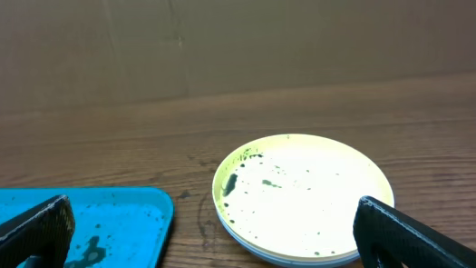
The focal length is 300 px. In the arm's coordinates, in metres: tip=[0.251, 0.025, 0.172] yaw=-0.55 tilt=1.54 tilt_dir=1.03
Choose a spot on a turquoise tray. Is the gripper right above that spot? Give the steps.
Turquoise tray: at (122, 214)
Spot straight below the gripper: below the image
Error right in the image ≈ -0.140 m
Error up in the image ≈ 0.188 m
Image right, in the arm's axes = (cos(yaw), sin(yaw)) = (cos(-0.55), sin(-0.55)) = (0.853, -0.523)
Image up, in the arm's axes = (-sin(yaw), cos(yaw)) = (0.523, 0.853)
Move = error right × image right + error up × image up = -0.140 × (0.853, -0.523) + 0.188 × (0.523, 0.853) = (-0.021, 0.234) m
Target = tip + move = (0.251, 0.025) + (-0.021, 0.234) = (0.230, 0.259) m
Distance to move = √((-0.021)² + 0.234²) = 0.235 m
Lined up (within 0.02 m)? 0.235 ≥ 0.02, so no
